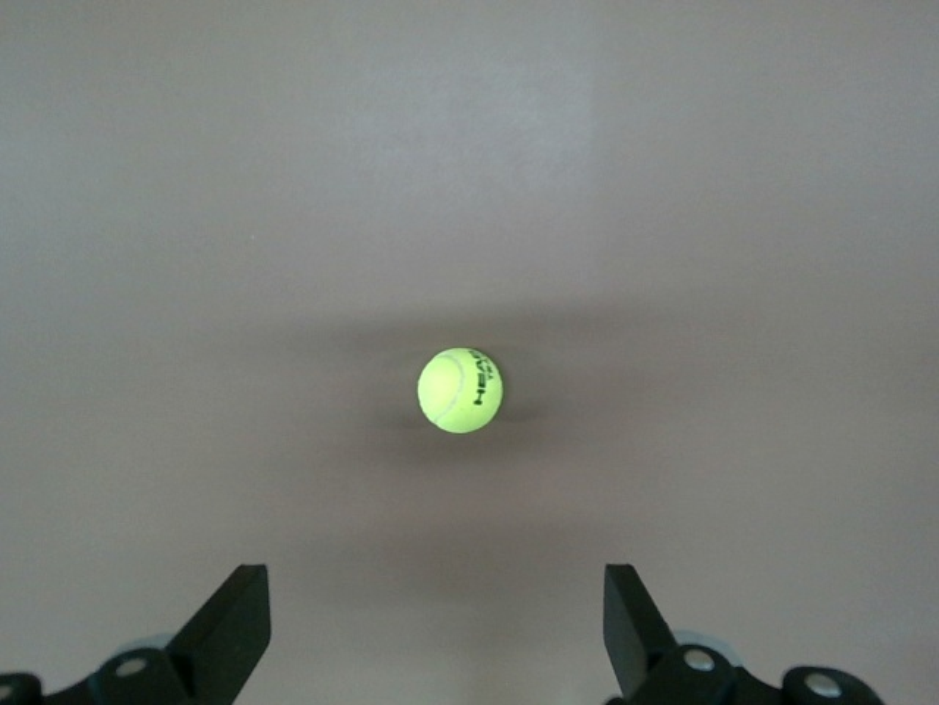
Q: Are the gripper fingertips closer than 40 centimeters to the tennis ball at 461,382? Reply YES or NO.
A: YES.
